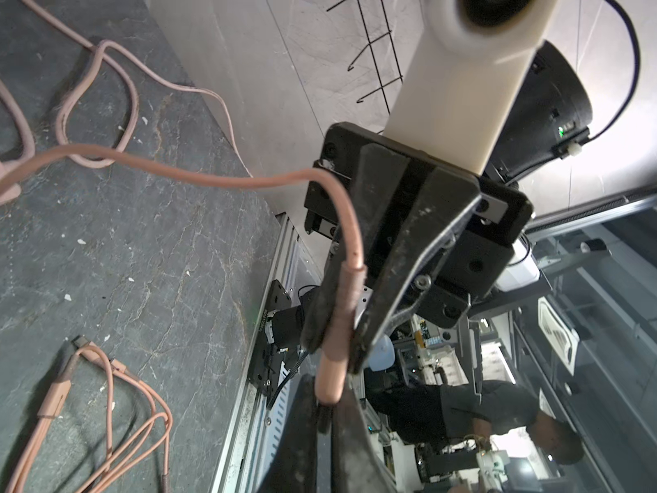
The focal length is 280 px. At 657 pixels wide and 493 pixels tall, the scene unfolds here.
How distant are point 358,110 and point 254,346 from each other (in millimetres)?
485

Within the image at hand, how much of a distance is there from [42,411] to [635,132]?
3.309ft

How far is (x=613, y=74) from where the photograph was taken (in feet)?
1.740

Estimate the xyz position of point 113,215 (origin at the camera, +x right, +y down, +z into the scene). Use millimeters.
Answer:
(-234, -32, 295)

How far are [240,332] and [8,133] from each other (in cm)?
33.3

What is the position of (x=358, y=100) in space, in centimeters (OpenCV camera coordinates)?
(6.3, -28.8, 57.2)

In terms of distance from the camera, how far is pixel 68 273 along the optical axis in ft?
0.795

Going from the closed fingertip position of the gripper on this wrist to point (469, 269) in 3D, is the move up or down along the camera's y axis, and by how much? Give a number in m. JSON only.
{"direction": "up", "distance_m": 0.037}

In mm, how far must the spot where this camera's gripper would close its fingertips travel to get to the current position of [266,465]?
407

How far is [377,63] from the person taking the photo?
531 millimetres

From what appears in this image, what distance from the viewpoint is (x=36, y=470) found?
0.641 ft

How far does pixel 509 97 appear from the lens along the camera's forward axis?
94 millimetres

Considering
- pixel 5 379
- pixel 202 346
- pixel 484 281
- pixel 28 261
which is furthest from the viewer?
pixel 202 346

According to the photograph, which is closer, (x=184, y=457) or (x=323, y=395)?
(x=323, y=395)

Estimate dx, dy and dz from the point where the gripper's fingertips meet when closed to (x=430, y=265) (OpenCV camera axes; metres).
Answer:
(0.043, -0.040, 0.016)

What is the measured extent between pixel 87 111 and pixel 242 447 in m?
0.428

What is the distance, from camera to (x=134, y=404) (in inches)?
10.48

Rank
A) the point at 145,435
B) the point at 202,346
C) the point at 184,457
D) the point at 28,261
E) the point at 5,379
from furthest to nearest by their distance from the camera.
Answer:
the point at 202,346 → the point at 184,457 → the point at 145,435 → the point at 28,261 → the point at 5,379

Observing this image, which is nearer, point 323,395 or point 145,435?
point 323,395

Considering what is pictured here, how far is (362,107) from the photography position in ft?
1.901

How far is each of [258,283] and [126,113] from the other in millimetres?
320

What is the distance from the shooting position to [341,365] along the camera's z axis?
8.4cm

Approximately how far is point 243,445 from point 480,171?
1.408 feet

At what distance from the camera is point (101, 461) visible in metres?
0.231

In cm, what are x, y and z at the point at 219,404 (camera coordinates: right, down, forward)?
(-14.1, 19.0, 36.3)

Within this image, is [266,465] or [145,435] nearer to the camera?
[145,435]

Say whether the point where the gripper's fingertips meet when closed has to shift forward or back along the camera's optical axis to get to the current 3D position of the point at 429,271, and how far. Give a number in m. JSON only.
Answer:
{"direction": "forward", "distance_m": 0.017}
